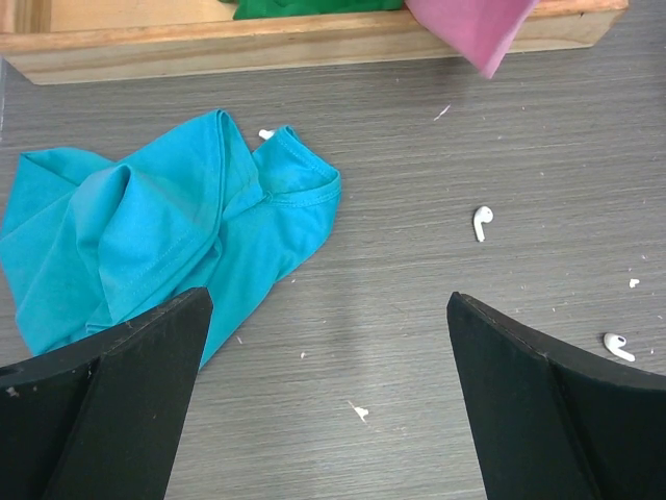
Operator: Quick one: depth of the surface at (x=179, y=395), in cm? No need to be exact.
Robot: Maybe 12 centimetres.
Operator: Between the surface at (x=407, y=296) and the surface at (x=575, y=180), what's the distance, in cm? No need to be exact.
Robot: Best guess: 20 centimetres.
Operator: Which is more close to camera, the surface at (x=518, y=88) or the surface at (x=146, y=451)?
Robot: The surface at (x=146, y=451) is the nearer one.
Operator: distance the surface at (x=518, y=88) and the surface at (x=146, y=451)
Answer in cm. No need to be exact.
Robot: My estimate is 44 centimetres.
